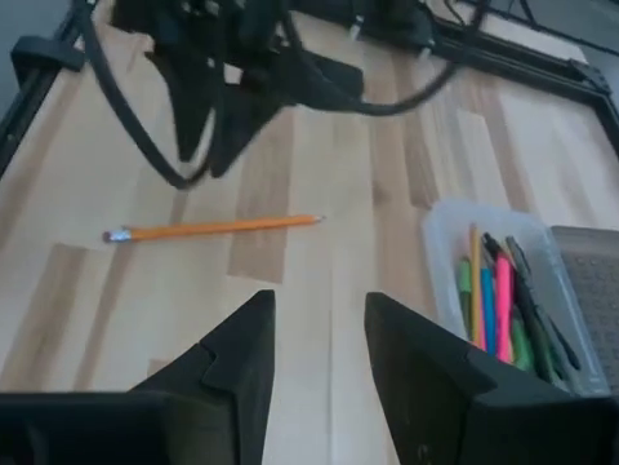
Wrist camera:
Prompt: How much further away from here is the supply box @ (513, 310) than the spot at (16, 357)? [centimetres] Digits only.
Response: 13.7

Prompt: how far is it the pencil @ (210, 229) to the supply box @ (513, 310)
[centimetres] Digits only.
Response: 27.8

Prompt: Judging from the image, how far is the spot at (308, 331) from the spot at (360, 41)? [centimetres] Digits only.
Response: 41.3

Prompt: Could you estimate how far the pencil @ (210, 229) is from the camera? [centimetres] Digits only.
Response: 34.2

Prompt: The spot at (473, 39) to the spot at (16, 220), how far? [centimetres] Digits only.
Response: 62.8

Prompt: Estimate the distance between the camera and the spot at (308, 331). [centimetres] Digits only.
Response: 32.9

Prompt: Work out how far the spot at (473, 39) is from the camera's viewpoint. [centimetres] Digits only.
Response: 62.9

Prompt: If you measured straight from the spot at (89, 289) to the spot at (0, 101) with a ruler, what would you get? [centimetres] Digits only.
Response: 19.4

